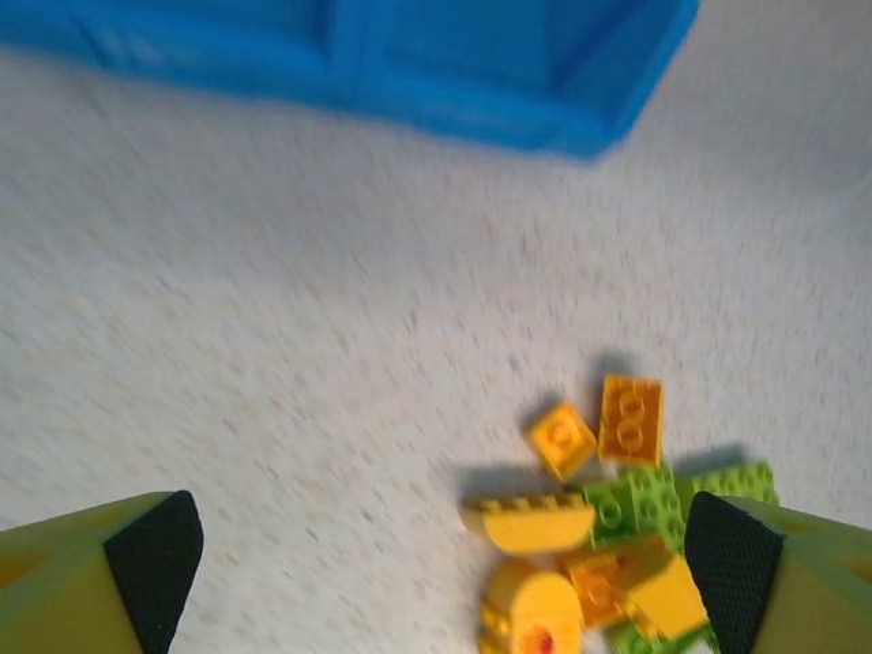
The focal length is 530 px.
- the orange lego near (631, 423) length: 2 inches.
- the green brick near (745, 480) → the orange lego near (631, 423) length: 4 inches.
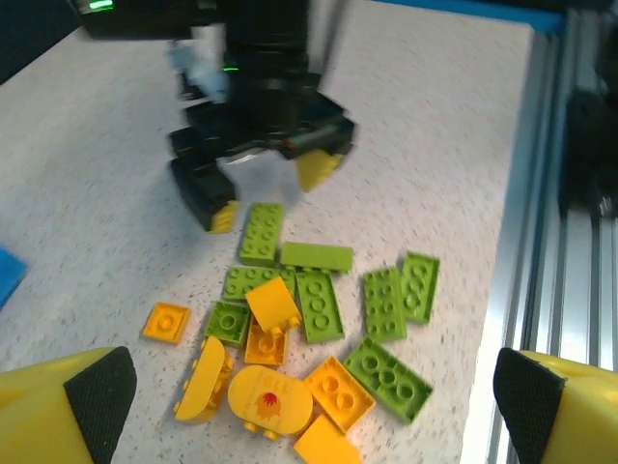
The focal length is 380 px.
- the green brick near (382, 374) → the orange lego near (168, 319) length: 7 inches.
